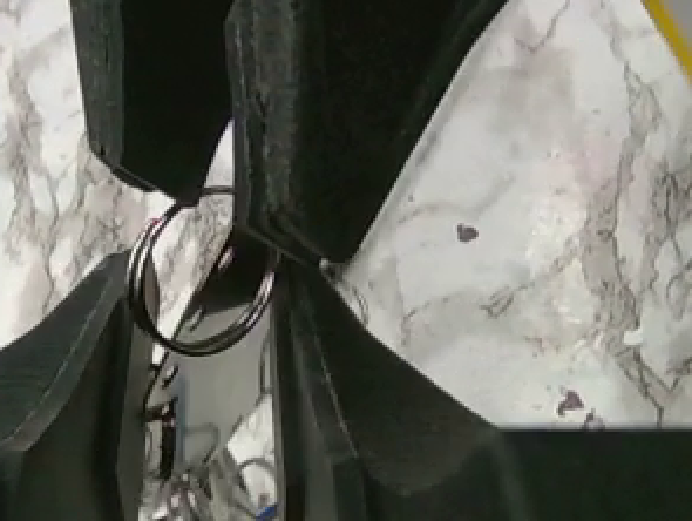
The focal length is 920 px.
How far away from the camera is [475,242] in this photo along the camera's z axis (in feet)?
1.268

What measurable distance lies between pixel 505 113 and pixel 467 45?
30.5cm

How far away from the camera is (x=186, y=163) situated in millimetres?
115

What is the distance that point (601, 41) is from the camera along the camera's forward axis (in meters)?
0.398

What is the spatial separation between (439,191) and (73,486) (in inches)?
12.80

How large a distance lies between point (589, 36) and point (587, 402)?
0.514ft

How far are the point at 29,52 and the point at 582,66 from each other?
31.7cm

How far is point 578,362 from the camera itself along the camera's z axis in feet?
1.171

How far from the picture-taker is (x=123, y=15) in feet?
0.328

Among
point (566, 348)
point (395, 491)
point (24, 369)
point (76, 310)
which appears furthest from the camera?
point (566, 348)

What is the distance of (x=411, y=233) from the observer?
0.397 meters

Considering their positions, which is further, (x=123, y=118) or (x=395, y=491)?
(x=123, y=118)

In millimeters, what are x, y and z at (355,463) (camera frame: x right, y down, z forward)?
(1, 15, 70)

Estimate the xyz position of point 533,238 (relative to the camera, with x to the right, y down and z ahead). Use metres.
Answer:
(0.074, -0.010, 0.379)

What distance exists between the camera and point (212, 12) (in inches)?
4.34

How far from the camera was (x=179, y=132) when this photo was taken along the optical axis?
0.112m

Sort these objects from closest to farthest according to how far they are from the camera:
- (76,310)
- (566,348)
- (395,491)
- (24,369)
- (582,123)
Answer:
(395,491) → (24,369) → (76,310) → (566,348) → (582,123)

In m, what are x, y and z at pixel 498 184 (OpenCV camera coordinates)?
(0.063, -0.033, 0.391)

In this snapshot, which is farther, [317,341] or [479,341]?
[479,341]

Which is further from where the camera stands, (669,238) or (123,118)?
(669,238)

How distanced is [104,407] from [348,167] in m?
0.038

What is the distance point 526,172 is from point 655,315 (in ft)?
0.253

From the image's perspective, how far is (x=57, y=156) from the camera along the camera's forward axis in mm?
484
